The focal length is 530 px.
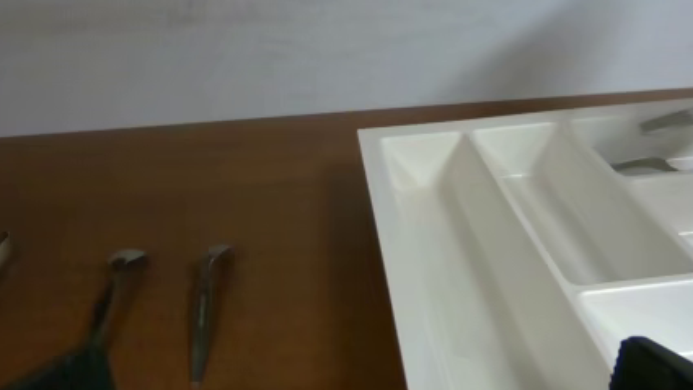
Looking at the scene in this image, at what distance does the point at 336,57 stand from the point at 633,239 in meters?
0.365

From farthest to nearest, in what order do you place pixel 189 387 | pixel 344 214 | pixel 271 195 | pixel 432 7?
pixel 432 7 → pixel 271 195 → pixel 344 214 → pixel 189 387

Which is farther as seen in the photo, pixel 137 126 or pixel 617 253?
pixel 137 126

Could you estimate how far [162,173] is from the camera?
20.38 inches

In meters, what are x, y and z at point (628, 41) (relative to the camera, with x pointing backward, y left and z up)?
(-0.581, -0.320, 0.174)

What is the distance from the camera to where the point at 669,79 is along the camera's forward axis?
1.982 ft

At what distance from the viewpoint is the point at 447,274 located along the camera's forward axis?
14.64 inches

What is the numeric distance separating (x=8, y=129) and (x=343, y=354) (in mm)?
519

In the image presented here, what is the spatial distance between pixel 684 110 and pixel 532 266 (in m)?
0.260

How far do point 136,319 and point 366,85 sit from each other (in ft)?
1.183

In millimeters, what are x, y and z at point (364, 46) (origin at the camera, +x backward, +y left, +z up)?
(-579, -20, 163)

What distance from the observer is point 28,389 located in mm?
76

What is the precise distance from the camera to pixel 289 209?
0.447m

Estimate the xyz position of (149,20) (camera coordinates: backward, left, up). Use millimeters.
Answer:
(-561, 208, 184)

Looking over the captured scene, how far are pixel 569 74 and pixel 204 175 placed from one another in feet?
1.384

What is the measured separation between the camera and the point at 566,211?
415 mm

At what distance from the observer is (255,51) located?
57.9 cm

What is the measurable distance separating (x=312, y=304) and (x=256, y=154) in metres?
0.232

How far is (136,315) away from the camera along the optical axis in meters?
0.354

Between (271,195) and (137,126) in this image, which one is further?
(137,126)

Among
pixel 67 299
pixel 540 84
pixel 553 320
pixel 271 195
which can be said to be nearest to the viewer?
pixel 553 320

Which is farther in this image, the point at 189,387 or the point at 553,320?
the point at 189,387

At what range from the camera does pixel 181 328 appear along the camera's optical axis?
1.117 feet
